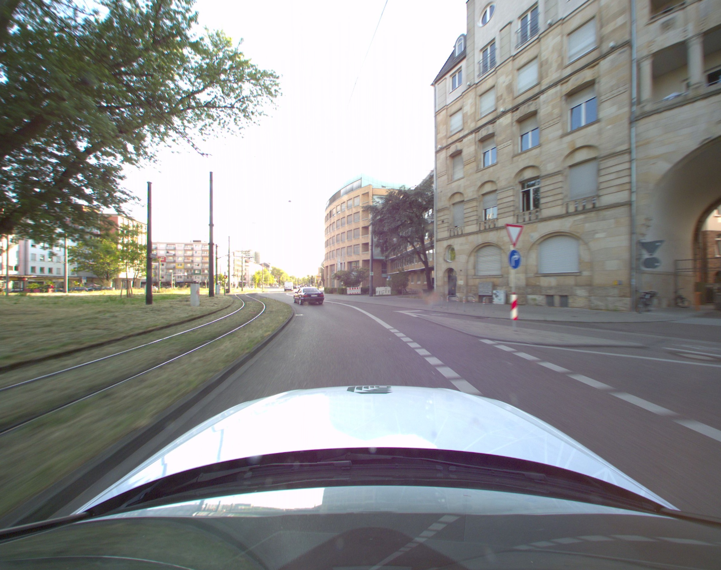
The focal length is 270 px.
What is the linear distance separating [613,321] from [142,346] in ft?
51.3

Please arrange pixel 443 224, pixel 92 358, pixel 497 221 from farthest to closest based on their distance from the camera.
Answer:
pixel 443 224 → pixel 497 221 → pixel 92 358

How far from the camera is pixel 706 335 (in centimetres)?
785

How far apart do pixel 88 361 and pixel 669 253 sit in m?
26.5

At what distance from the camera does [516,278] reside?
1848cm

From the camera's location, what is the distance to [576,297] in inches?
617

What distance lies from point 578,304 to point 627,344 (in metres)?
11.3

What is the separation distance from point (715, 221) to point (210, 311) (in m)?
45.3

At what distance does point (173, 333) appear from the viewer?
844 cm

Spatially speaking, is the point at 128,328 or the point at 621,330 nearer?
the point at 128,328

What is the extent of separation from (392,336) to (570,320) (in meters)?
8.22

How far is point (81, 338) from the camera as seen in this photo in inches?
259

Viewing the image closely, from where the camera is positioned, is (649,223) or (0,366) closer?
(0,366)

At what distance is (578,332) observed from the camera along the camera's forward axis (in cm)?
820

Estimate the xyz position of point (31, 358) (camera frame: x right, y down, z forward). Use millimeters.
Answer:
(-6294, 1391, 5089)

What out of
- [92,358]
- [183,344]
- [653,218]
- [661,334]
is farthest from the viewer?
[653,218]

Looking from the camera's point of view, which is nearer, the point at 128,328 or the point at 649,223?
the point at 128,328

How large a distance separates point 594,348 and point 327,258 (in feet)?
232

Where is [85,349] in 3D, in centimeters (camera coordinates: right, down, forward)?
(-629, 147, 606)

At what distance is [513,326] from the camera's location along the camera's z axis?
29.7 feet

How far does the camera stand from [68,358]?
5512 millimetres

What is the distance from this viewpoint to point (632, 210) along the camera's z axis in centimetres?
1362

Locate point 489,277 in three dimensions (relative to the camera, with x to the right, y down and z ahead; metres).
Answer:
(9.42, -0.42, 20.43)
